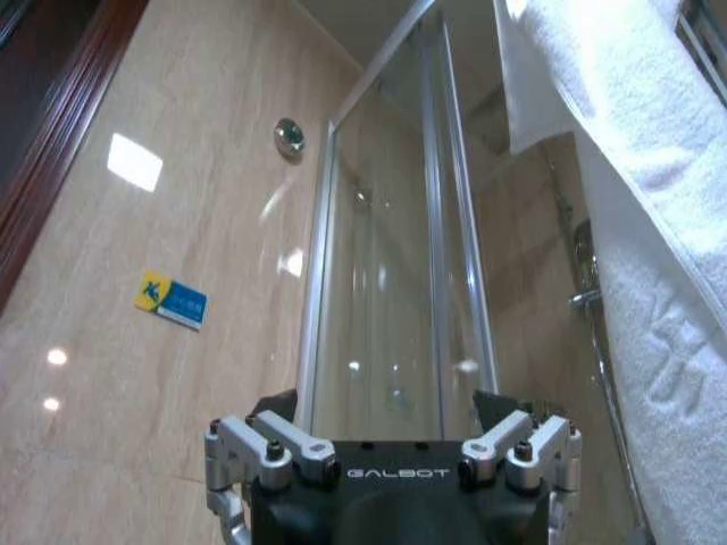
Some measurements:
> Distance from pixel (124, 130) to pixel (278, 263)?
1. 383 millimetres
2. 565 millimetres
1
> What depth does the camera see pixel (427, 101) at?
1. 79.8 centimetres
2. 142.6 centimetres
1
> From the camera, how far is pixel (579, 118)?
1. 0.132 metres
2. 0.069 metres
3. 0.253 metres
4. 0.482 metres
4
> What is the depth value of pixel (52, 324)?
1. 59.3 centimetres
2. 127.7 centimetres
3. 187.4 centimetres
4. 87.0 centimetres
1
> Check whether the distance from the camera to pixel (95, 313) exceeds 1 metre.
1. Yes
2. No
2
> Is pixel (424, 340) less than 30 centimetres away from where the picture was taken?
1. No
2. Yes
1
